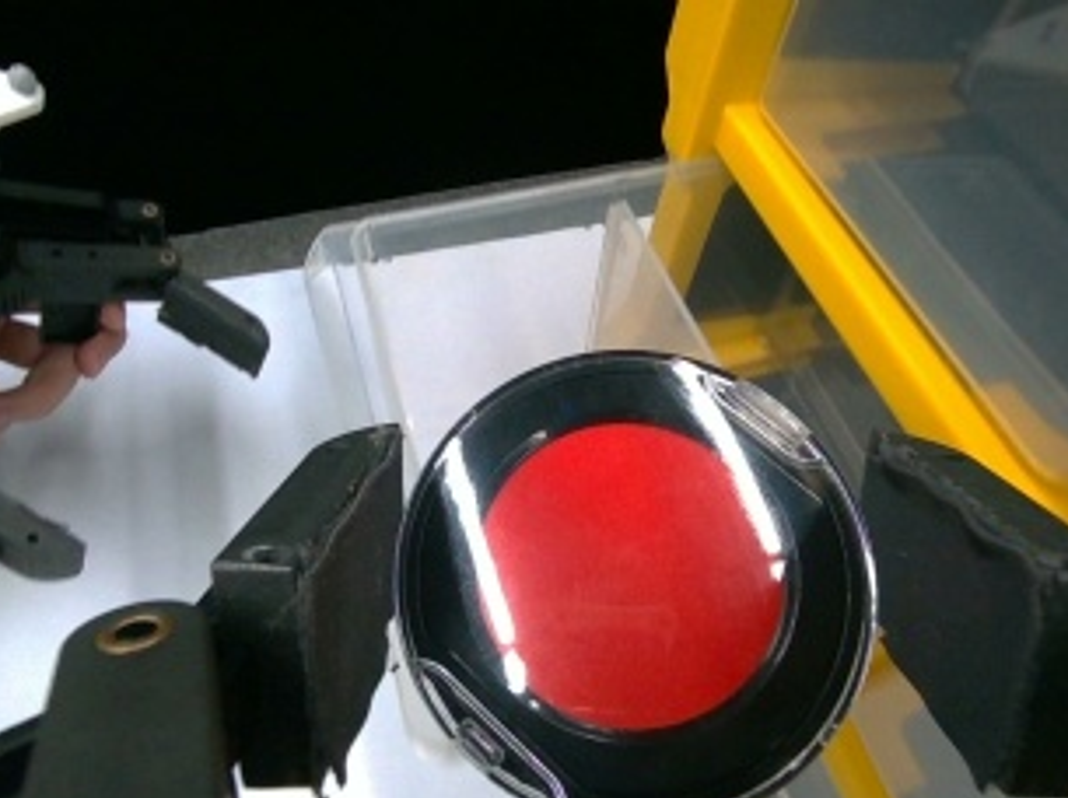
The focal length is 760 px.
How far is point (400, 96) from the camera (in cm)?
84.0
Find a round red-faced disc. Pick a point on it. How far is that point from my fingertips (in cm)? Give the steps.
Where the fingertips would meet: pixel (615, 478), depth: about 11.2 cm
Round red-faced disc: pixel (632, 593), depth: about 8.1 cm
Ahead = object depth - fingertip depth = 8.1 - 11.2 = -3.1 cm
Right of the fingertips: about -0.1 cm
Down from the fingertips: about 1.0 cm
Straight-line distance = sqrt(ahead^2 + right^2 + down^2) = sqrt((-3.1)^2 + (-0.1)^2 + 1.0^2) = 3.3 cm
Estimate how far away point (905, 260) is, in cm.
15.3
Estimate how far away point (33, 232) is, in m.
0.246
